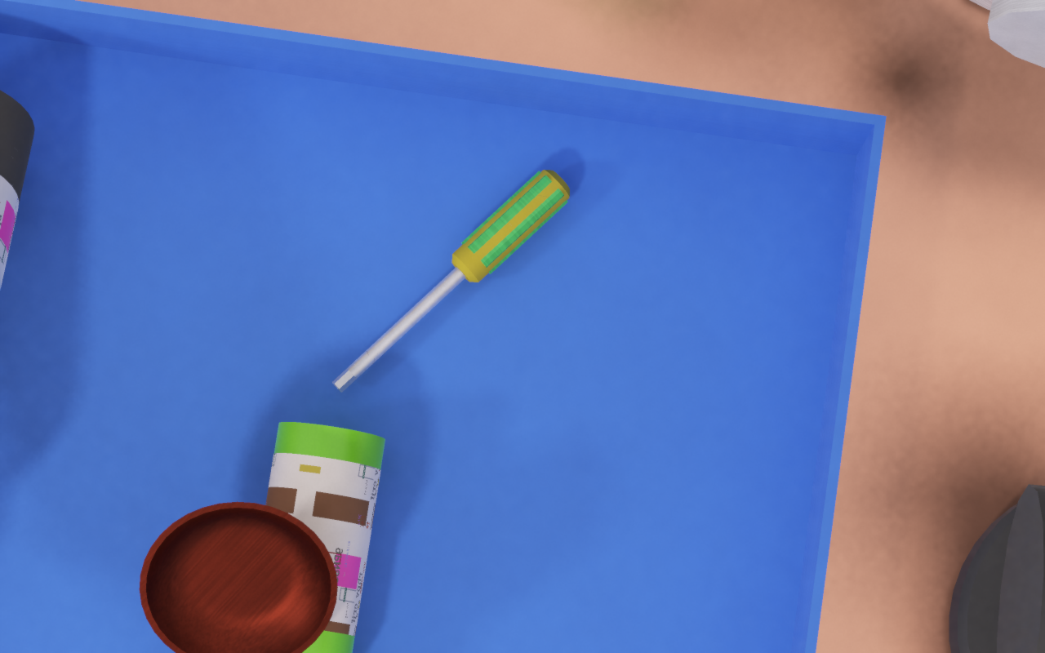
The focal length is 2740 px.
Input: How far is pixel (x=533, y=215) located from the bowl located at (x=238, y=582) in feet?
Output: approx. 0.8ft
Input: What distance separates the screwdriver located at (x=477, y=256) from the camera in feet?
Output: approx. 4.4ft
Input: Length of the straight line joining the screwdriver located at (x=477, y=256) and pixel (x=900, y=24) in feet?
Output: approx. 0.8ft
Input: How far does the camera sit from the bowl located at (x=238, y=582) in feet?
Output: approx. 4.1ft
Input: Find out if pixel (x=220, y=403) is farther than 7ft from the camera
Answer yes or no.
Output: no
